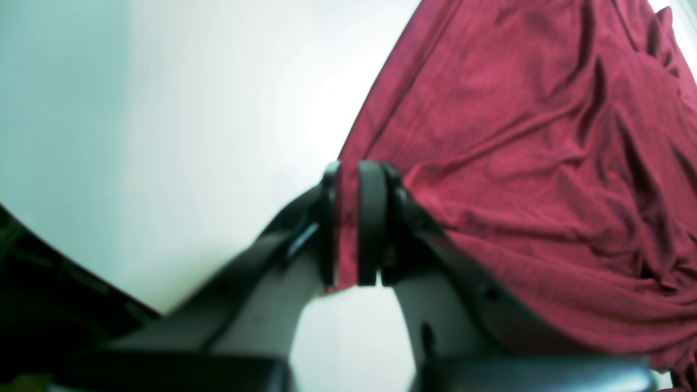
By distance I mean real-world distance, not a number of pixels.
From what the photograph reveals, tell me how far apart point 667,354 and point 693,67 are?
0.335 meters

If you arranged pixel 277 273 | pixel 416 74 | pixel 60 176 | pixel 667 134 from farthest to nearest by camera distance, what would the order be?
1. pixel 667 134
2. pixel 416 74
3. pixel 60 176
4. pixel 277 273

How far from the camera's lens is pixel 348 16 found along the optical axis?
0.201 m

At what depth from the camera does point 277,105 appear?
17.9cm

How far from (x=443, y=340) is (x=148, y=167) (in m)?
0.161

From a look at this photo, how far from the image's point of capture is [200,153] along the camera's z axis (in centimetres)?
16.2

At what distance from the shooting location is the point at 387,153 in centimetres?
19.7

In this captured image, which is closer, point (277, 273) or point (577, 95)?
point (277, 273)

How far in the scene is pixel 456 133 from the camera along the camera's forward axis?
0.722 feet

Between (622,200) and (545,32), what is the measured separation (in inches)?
6.80

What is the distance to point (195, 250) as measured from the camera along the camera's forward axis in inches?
6.20

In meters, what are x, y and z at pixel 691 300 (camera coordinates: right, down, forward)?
(0.346, 0.104, 0.295)

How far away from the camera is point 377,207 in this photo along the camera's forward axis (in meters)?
0.098

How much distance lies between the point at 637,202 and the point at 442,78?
244 millimetres

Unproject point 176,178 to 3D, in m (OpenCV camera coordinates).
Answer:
(-0.095, -0.011, 0.157)

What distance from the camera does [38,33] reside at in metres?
0.143

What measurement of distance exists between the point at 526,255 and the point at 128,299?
0.861ft

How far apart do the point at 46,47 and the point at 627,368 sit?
239mm

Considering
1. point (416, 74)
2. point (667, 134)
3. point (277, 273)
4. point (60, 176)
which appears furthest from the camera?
point (667, 134)

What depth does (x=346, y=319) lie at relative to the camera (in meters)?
0.184

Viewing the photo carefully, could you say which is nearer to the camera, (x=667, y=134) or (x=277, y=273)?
(x=277, y=273)

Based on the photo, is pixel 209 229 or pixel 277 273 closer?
pixel 277 273

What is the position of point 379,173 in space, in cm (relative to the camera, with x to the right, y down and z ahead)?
(0.9, -0.9, 10.4)
